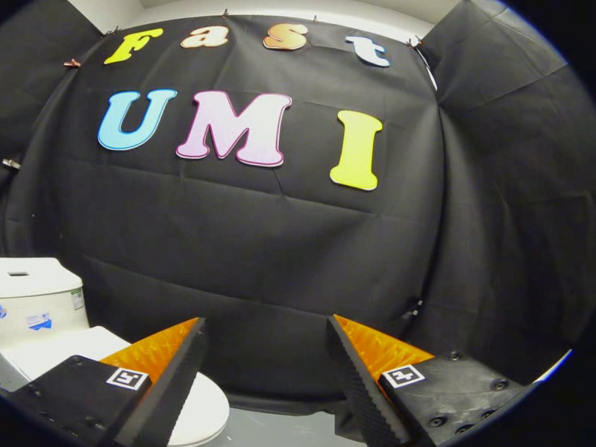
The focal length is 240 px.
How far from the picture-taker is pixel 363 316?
28.08 inches

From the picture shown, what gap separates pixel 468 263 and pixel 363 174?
48.0 centimetres

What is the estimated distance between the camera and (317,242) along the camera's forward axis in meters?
0.721

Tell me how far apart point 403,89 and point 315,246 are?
0.837 metres

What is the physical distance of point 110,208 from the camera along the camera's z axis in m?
0.665

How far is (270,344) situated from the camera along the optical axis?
26.65 inches

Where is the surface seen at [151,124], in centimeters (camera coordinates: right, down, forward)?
(-52.4, -41.6, 70.9)

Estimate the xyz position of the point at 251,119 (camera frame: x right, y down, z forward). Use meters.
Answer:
(-0.150, -0.403, 0.742)

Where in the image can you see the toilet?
(32, 311)

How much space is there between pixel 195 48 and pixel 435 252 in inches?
55.57

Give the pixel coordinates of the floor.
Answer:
(278, 446)

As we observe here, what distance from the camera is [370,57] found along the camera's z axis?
2.681 feet

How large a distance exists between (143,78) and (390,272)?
4.359 feet

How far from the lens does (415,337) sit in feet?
2.327

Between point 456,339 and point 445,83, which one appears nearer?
point 456,339

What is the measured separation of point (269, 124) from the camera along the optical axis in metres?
0.745

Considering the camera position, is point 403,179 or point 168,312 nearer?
point 168,312

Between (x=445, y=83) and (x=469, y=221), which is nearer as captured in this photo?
(x=469, y=221)

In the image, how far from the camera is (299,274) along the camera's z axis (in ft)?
2.320
